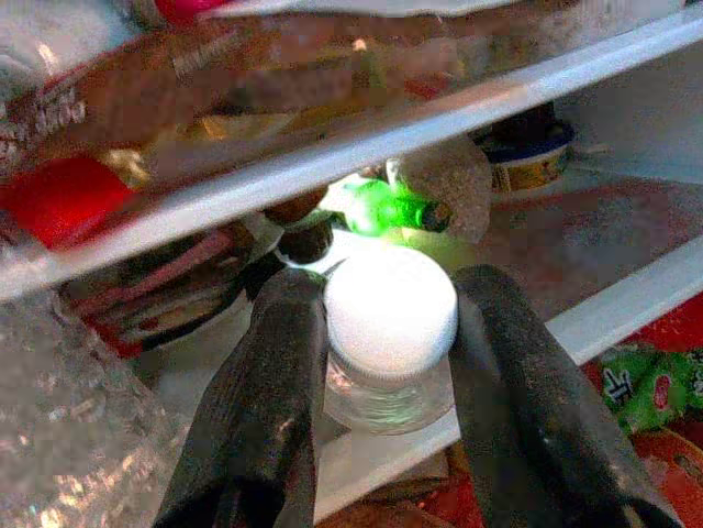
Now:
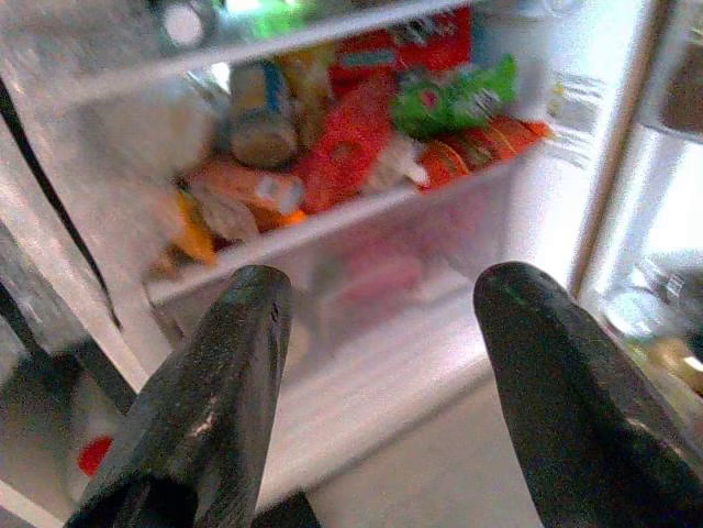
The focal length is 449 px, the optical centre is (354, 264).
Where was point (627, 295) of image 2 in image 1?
out of view
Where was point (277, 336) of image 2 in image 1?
on the gripper
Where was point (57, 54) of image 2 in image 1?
out of view
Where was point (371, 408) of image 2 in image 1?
out of view
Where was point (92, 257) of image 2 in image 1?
out of view
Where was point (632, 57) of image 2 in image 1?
out of view
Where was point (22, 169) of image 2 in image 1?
out of view
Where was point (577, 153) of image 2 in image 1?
out of view
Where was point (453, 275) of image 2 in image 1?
out of view
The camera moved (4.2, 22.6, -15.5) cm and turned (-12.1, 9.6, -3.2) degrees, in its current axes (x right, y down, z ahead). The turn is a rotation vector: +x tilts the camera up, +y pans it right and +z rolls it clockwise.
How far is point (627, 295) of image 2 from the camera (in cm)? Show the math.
Match in image 1: out of view, so can't triangulate
Depth: about 57.7 cm
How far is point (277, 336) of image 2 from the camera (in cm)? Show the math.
Match in image 1: it moves with the camera, so can't triangulate
Depth: about 8.8 cm
